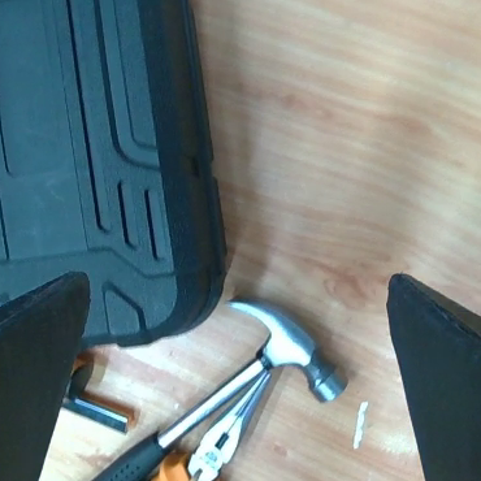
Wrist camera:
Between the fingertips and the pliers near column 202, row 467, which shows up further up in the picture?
the fingertips

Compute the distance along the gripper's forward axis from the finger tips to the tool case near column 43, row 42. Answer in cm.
around 12.6 centimeters

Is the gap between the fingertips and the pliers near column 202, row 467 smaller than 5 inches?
no

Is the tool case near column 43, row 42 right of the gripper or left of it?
left

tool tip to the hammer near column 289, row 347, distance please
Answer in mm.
around 126 millimeters

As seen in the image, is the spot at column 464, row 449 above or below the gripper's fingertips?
below

